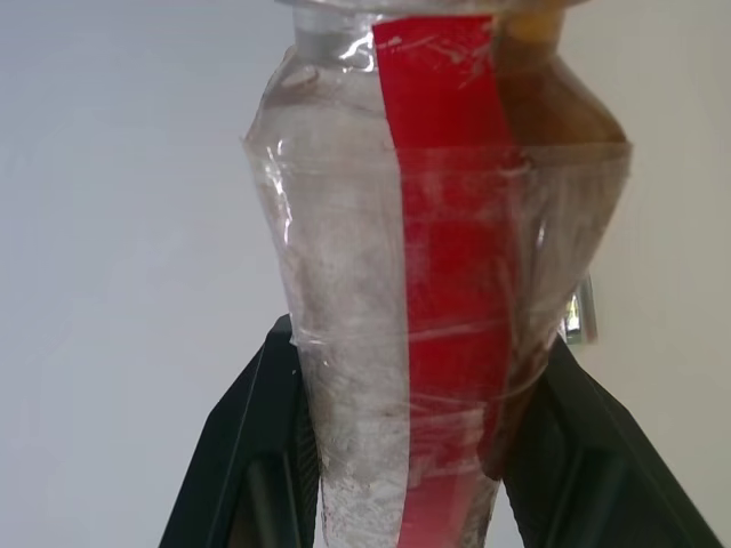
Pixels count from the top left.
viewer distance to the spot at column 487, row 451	3 inches
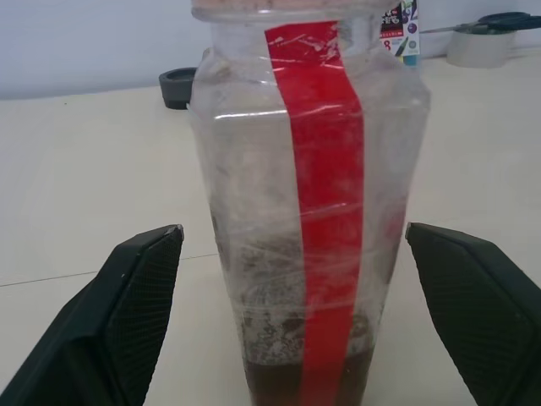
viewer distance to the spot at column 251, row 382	4 inches
